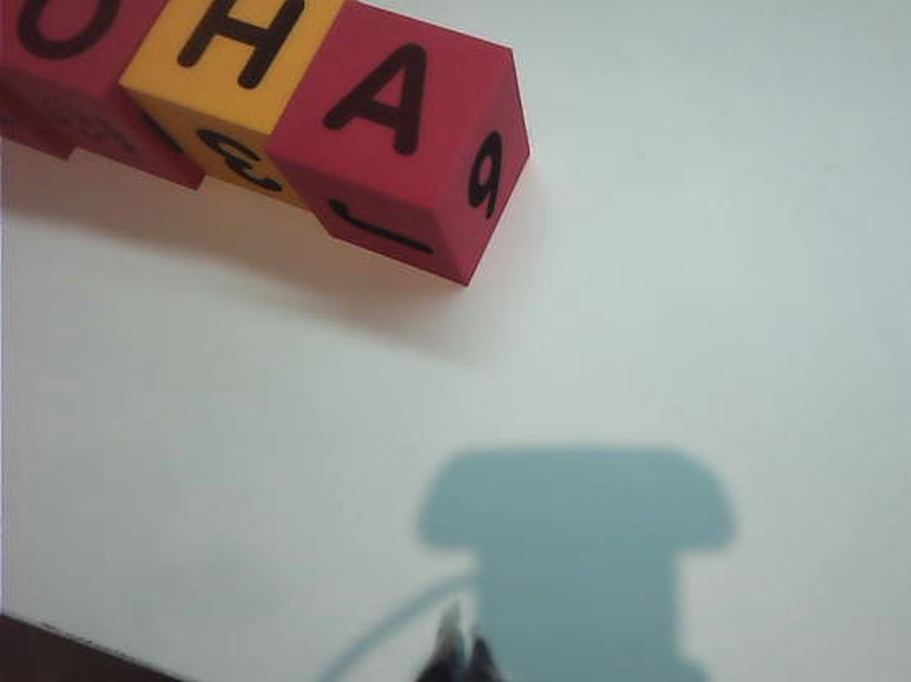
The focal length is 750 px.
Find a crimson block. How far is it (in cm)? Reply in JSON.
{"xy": [400, 137], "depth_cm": 19.2}
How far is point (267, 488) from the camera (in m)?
0.222
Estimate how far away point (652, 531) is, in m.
0.211
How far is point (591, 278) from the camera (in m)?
0.233
